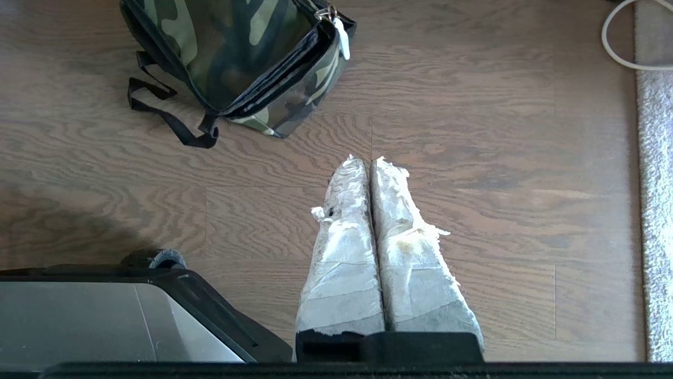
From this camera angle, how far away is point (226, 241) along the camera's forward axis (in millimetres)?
605

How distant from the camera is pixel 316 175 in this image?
1.975 ft

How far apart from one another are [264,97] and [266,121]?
0.057 m

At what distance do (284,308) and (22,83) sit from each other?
25.77 inches

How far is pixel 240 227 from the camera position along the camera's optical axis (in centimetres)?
60.5

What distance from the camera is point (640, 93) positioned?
0.570m

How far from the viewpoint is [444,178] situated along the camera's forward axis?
58.8cm

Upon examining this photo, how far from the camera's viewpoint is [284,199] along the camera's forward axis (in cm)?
60.3

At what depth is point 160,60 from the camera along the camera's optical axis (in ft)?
1.595

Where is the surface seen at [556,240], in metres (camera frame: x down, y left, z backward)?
(0.082, -0.370, -0.572)

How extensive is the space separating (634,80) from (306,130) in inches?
22.38

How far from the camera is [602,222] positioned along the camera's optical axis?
0.571 m

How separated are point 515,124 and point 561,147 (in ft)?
0.282

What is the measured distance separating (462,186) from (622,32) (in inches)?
14.95

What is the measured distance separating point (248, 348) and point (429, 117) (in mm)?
456

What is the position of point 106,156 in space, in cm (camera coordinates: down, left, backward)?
(-6.6, 42.8, -62.6)

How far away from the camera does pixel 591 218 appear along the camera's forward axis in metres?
0.571

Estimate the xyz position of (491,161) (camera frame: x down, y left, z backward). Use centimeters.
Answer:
(-5.2, -26.5, -58.4)
